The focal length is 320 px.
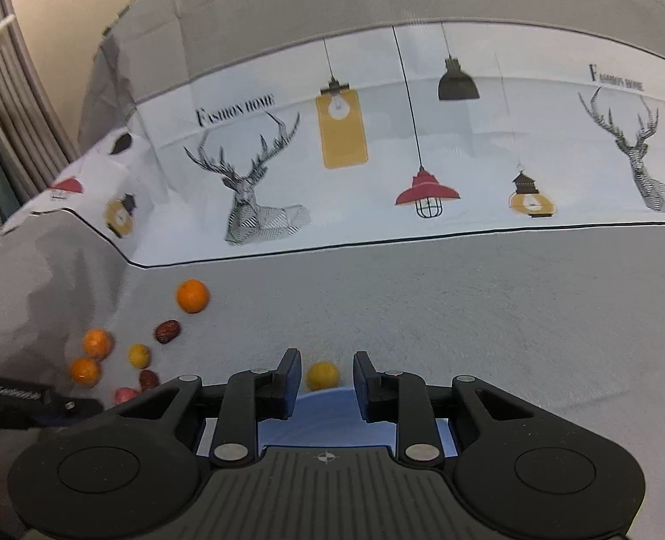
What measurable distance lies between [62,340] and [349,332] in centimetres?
35.6

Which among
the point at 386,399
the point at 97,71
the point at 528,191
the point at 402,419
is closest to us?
the point at 402,419

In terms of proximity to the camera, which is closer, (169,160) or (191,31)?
(191,31)

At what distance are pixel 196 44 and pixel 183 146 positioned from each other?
0.174 meters

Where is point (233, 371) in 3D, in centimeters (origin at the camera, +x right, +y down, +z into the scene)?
(-9.3, 9.5, 28.7)

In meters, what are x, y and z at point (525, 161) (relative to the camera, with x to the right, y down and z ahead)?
(0.255, -0.146, 0.361)

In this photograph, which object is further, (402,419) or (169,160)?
(169,160)

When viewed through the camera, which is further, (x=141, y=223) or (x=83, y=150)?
(x=83, y=150)

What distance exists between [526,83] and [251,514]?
0.504m

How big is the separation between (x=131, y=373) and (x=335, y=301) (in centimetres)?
24.6

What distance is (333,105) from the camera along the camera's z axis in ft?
1.337

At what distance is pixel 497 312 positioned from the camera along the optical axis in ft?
0.874

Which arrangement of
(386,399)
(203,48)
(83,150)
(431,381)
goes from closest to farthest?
(386,399), (431,381), (203,48), (83,150)

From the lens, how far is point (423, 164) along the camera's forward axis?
394 millimetres

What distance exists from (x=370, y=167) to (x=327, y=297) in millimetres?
190

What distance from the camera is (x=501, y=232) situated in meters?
0.332

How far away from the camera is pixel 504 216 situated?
0.344 m

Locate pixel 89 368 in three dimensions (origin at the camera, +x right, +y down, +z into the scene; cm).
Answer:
(-29.4, 11.6, 29.9)

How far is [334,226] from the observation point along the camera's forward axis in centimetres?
39.9

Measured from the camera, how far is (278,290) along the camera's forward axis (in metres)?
0.349

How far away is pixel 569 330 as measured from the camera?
0.231m

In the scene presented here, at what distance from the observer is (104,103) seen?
1.639 feet

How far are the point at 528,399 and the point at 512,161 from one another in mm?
305
